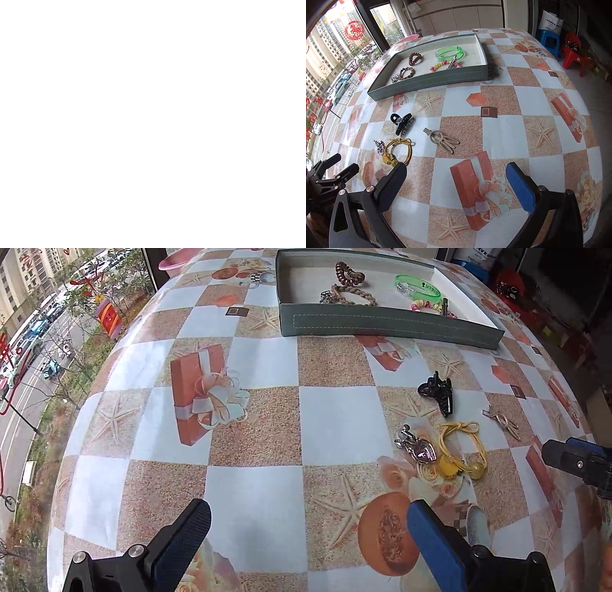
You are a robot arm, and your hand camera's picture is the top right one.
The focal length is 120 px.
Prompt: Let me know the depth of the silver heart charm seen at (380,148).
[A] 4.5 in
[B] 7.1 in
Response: [B]

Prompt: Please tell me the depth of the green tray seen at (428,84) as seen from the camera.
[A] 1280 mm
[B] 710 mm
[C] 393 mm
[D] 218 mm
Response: [D]

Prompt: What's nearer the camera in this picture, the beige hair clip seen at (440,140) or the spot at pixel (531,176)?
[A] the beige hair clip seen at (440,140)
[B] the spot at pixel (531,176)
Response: [B]

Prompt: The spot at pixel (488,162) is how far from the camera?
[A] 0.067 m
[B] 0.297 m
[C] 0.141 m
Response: [C]

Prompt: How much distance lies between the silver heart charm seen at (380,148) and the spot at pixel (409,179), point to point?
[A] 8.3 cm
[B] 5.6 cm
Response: [A]

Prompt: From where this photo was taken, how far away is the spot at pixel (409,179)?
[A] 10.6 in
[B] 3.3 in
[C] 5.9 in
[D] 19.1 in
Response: [C]

